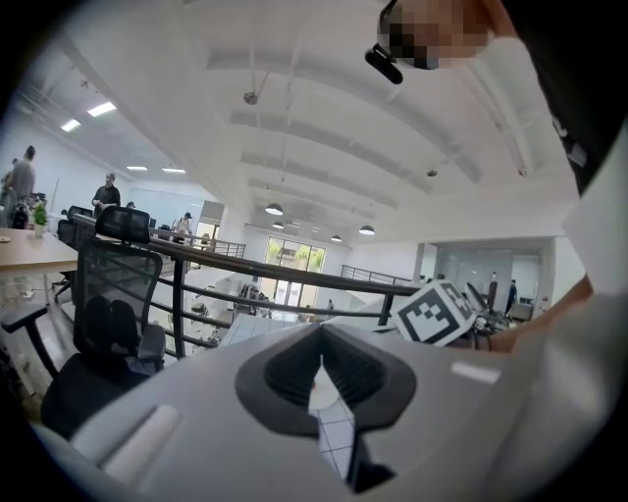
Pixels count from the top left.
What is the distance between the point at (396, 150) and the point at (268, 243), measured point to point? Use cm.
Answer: ~576.5 cm
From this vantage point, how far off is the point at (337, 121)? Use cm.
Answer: The point at (337, 121) sits about 232.3 cm away.
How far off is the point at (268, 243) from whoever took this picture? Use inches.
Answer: It's 252.8 in away.
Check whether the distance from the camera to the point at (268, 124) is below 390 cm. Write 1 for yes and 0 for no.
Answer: 1
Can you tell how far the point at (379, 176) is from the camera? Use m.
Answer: It's 3.774 m away.
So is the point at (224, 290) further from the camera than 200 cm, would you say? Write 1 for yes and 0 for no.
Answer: 1
